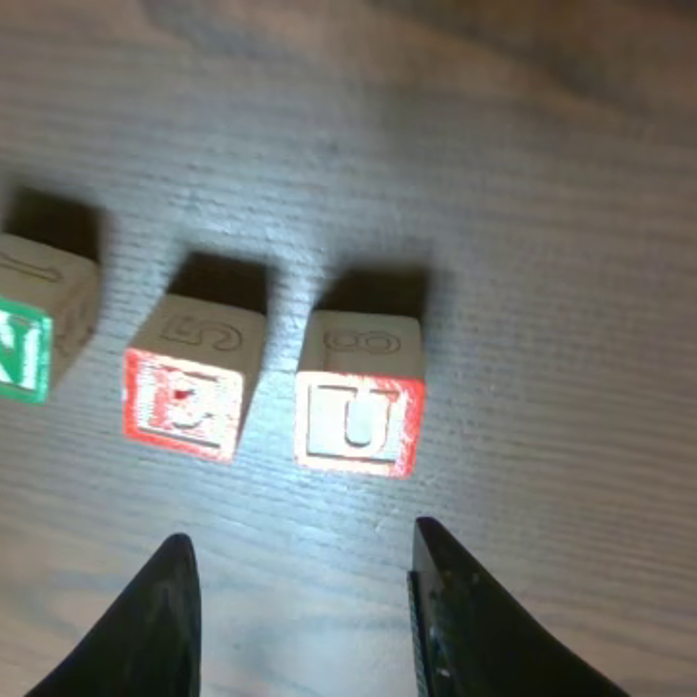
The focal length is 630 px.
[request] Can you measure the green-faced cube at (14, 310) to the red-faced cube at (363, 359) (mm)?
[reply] ~84 millimeters
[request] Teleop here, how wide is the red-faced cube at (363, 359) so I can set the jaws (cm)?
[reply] ~2.9 centimeters
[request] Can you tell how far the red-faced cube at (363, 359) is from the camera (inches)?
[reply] ~5.9 inches
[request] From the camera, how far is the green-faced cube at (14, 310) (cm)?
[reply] ~15.0 centimeters
